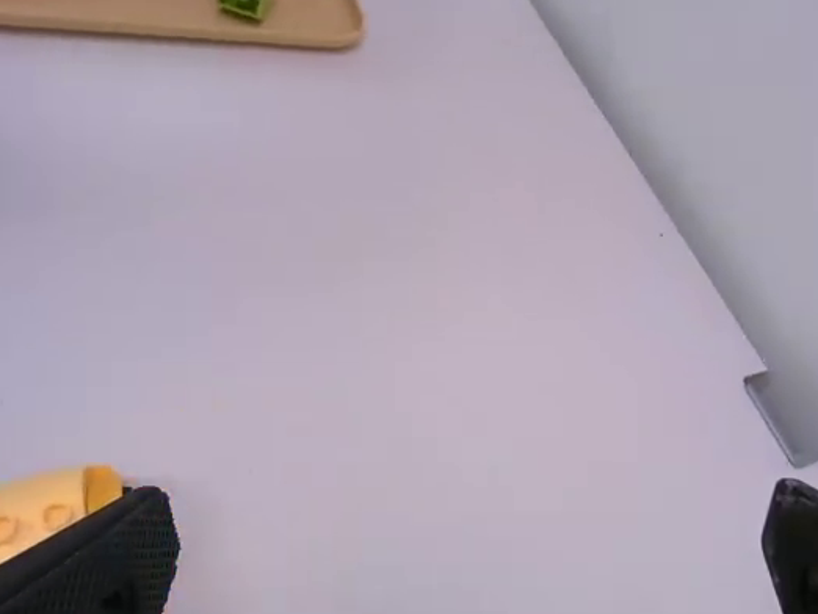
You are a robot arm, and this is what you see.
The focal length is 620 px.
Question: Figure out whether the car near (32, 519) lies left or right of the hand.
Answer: left

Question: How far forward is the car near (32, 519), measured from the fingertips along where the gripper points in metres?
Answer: about 0.083 m

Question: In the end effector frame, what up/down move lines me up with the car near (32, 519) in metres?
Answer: down by 0.088 m

